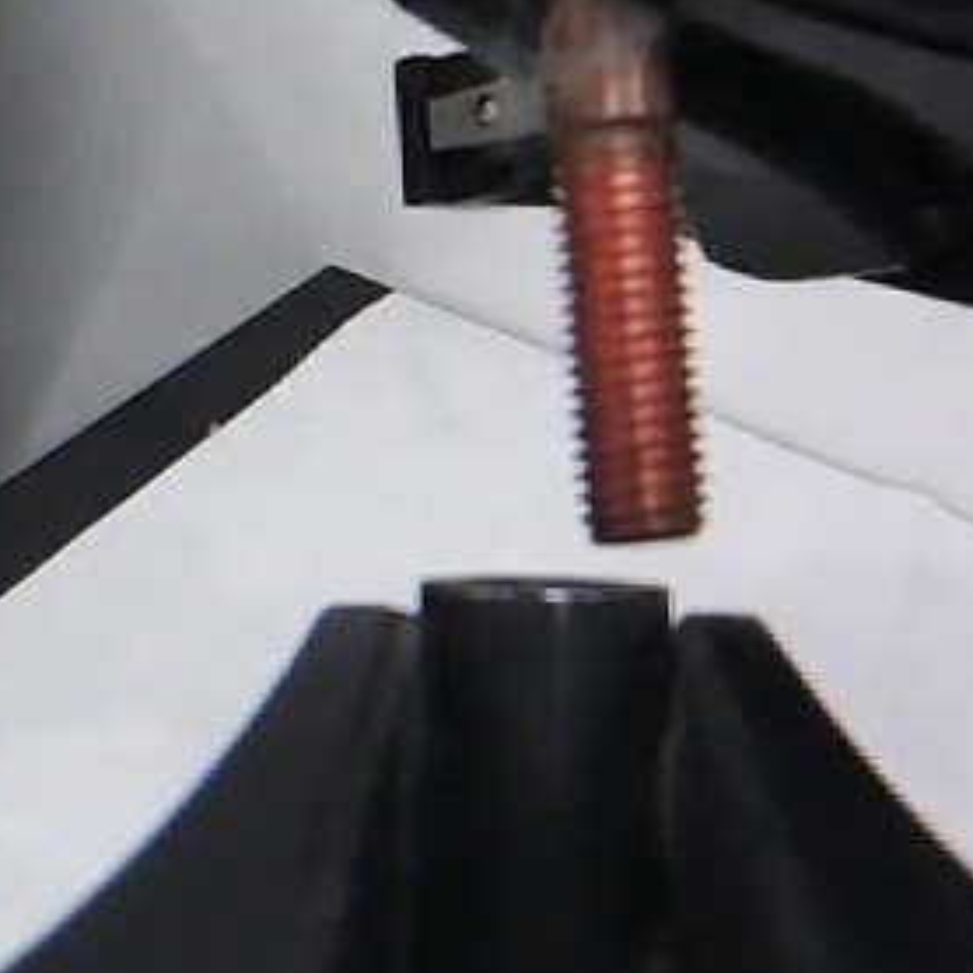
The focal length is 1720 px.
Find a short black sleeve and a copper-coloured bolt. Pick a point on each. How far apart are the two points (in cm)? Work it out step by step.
Short black sleeve: pixel (540, 915), depth ≈ 10.2 cm
Copper-coloured bolt: pixel (624, 320), depth ≈ 11.8 cm
Difference in the image plane ≈ 3.5 cm
Depth difference = 11.8 - 10.2 = 1.6 cm
Distance = √(difference in the image plane² + depth difference²) = √(3.5² + 1.6²) = 3.8 cm
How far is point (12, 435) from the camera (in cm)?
96.4
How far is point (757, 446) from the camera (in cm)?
77.1
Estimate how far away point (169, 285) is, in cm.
88.6
